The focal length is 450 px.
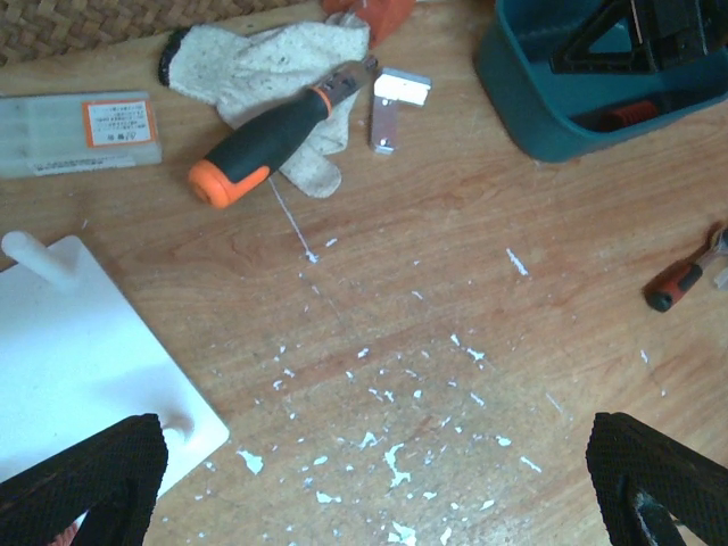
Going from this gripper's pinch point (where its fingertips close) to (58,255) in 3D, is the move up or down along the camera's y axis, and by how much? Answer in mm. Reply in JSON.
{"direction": "up", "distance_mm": 48}

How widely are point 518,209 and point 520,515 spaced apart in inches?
9.55

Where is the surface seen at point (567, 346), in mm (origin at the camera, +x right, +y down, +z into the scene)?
(161, 56, 364)

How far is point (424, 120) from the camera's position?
388mm

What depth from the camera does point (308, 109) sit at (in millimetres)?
322

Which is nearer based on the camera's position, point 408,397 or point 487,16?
point 408,397

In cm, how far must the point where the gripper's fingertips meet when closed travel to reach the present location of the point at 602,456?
4.6

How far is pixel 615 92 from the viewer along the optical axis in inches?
18.19

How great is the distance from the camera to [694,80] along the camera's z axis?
0.446 metres

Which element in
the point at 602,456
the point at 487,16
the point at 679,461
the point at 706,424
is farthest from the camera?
the point at 487,16

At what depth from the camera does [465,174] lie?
384mm

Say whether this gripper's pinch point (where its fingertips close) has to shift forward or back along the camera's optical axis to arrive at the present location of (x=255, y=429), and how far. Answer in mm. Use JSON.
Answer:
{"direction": "forward", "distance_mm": 188}

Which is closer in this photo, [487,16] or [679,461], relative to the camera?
[679,461]

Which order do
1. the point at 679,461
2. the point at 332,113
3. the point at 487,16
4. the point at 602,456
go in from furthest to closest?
the point at 487,16, the point at 332,113, the point at 602,456, the point at 679,461

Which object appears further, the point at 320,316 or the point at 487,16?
the point at 487,16

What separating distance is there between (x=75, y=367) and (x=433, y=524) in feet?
0.806

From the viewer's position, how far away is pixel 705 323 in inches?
16.22

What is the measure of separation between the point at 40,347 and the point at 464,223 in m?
0.305

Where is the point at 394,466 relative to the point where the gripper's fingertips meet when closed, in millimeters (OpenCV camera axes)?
(14, 94, 205)

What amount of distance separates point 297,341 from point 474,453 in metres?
0.150

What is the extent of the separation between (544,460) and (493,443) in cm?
4.4

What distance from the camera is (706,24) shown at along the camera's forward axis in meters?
0.267

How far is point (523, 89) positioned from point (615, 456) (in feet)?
1.135

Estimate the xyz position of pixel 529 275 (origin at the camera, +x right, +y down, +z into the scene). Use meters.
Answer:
(0.133, -0.002, 0.373)

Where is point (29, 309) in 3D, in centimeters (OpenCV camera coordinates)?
(-19.9, 1.8, 25.5)

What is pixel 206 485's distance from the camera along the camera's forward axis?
0.268m

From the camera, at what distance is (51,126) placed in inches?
11.15
